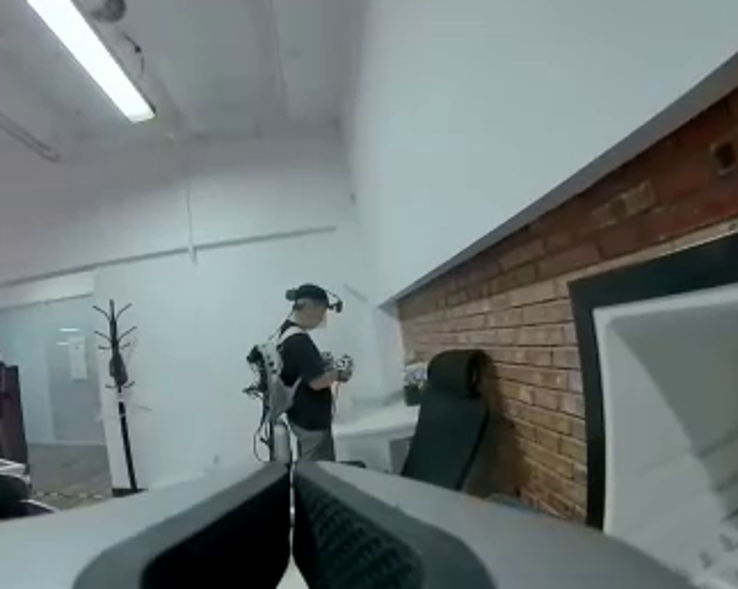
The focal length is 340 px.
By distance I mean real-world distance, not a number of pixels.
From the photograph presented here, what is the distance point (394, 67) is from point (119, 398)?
9.525 feet

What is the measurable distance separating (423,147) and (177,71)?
2111mm

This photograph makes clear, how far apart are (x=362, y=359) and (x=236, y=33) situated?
256.8 cm

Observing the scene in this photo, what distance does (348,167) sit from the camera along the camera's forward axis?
2897mm

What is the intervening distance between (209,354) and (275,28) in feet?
7.98

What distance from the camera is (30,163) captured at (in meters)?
2.46

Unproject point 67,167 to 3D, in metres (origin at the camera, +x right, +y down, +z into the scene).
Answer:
(-2.993, -1.336, 2.539)

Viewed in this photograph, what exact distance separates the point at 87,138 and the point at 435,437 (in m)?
3.87

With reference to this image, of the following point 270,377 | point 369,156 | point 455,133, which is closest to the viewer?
point 455,133

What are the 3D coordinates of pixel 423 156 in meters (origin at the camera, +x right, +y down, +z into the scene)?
(0.208, -0.495, 1.218)

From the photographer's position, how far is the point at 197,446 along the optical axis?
245.7 centimetres

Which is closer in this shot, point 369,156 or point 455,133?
point 455,133

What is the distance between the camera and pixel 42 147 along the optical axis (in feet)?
7.40

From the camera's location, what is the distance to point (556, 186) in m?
0.60

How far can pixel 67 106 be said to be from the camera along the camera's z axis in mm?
2025

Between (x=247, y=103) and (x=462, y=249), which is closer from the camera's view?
(x=462, y=249)

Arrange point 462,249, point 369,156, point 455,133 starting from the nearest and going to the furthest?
point 455,133, point 462,249, point 369,156

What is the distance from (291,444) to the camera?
180.3 centimetres

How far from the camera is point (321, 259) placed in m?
2.80

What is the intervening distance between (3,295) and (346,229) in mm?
3649

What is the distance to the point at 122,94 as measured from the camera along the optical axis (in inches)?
63.30

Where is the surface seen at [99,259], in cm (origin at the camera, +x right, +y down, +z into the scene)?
(-242.3, -33.4, 251.5)

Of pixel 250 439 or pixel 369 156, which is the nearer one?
pixel 369 156
